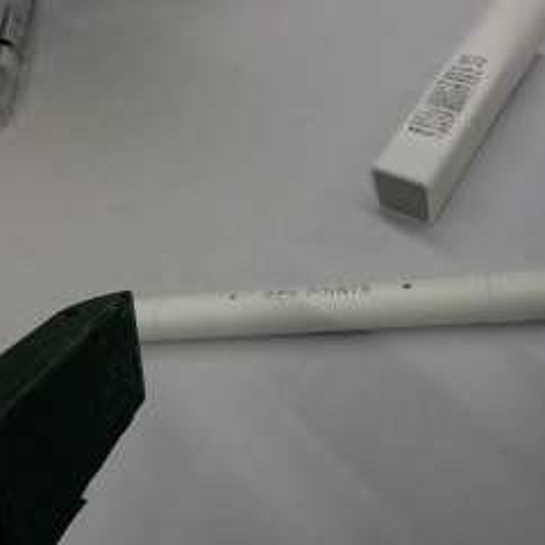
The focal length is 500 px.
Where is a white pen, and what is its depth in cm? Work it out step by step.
Pixel: (364, 300)
Endpoints: (371, 284), (374, 327)
Size in the image = √((374 - 371)² + (327 - 284)²) = 43 px
Physical size ≈ 1.1 cm
Depth = focal length × physical size / size in the image = 500 × 1.1 / 43 = 12.8 cm
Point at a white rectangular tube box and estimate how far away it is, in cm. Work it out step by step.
Pixel: (466, 103)
Endpoints: (432, 82), (494, 121)
Size in the image = √((494 - 432)² + (121 - 82)²) = 73 px
Physical size ≈ 2.3 cm
Depth = focal length × physical size / size in the image = 500 × 2.3 / 73 = 15.8 cm
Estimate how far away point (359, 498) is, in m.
0.11
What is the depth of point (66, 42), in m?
0.26
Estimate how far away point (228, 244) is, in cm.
16.2
